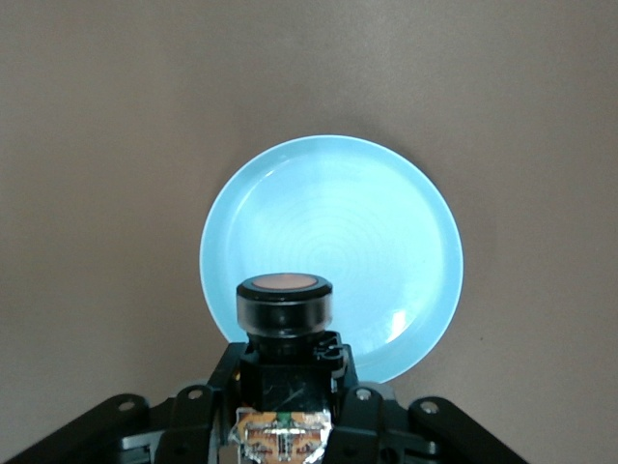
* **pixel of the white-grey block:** no white-grey block in this image
